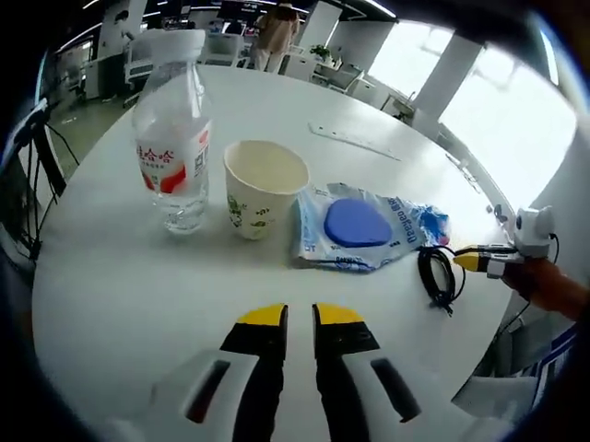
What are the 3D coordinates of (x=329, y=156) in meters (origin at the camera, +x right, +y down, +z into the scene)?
(0.055, -0.122, 0.357)

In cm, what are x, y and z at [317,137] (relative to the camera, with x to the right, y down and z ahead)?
(3.6, -17.7, 39.3)

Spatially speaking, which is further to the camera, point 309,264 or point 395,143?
point 395,143

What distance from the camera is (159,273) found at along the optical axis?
0.455 feet

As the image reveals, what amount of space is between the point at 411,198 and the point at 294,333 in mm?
375

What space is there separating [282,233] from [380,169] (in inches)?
12.00

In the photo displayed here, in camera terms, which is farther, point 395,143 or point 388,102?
point 388,102

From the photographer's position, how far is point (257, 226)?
0.562 ft

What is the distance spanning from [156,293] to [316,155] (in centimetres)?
32.4

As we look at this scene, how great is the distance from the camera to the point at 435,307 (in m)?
0.220

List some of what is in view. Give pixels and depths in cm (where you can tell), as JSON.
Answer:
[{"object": "flat crinkled plastic packet", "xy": [369, 228], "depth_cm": 24.9}, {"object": "bare white desk", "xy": [120, 304]}, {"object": "long white ruler-like strip", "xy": [356, 141], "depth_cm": 45.5}, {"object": "clear plastic water bottle", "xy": [174, 138]}, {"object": "paper cup", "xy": [264, 187]}]

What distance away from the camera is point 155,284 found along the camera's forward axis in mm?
132

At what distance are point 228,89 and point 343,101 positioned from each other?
20.18 inches

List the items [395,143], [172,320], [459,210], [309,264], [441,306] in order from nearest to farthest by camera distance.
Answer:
[172,320]
[309,264]
[441,306]
[459,210]
[395,143]

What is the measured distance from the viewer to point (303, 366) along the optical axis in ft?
0.439

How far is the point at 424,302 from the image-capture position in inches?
8.62

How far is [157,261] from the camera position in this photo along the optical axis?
5.67 inches

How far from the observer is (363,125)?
1.921 ft
